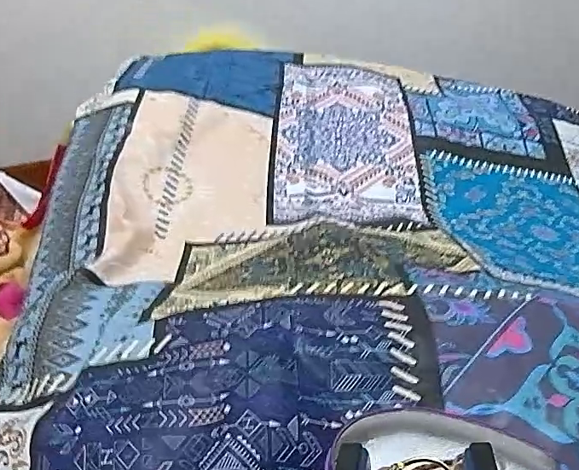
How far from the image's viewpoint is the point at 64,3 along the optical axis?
1226 millimetres

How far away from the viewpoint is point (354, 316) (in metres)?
0.282

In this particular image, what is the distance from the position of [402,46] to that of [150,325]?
50.08 inches

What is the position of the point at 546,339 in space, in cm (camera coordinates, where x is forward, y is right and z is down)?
(27.2, 14.7, 5.8)

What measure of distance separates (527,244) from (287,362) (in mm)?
361

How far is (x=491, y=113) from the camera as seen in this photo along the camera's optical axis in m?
0.691

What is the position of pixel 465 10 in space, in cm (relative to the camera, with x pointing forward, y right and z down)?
(130.8, 44.3, -64.0)

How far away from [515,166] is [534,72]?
97.4cm

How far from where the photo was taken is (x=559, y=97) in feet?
4.741

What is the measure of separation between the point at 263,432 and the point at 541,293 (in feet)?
0.732

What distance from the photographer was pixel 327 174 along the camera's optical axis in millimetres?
580

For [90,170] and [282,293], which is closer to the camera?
[282,293]

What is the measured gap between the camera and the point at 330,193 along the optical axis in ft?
1.833

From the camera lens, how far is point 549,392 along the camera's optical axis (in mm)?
241

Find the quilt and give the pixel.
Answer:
[213, 428]

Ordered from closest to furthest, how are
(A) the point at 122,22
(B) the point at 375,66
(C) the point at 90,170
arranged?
(C) the point at 90,170, (B) the point at 375,66, (A) the point at 122,22

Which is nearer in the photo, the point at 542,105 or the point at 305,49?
the point at 542,105

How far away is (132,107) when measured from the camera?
1.892 feet
